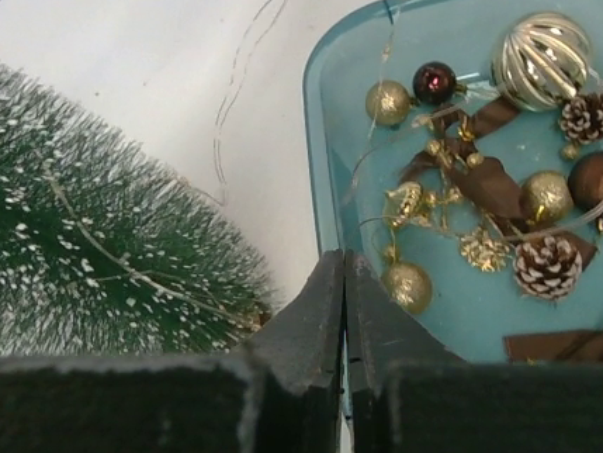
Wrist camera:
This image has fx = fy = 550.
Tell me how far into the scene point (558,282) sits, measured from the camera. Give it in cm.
33.7

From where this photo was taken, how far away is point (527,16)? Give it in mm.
400

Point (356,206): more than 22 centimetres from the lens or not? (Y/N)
Y.

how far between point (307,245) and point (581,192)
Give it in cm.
20.8

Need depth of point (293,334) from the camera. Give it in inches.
3.6

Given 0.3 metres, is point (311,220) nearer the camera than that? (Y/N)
N.

